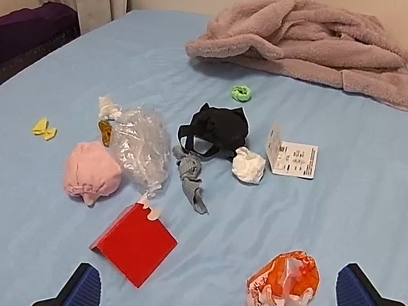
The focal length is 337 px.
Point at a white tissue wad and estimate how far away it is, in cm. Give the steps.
Location: (249, 164)
Opposite edges: (232, 160), (263, 173)
Apparent size = √((263 - 232)² + (173 - 160)²) = 34 px
Physical size ≈ 5.4 cm
Distance from the camera = focal length · physical size / apparent size = 337 · 5.4 / 34 = 53.5 cm
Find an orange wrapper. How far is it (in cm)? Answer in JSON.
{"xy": [284, 283], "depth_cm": 37.7}
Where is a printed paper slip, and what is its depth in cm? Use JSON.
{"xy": [291, 158], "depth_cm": 57.9}
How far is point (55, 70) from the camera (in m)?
0.85
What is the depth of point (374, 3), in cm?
77.5
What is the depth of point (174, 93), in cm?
72.8
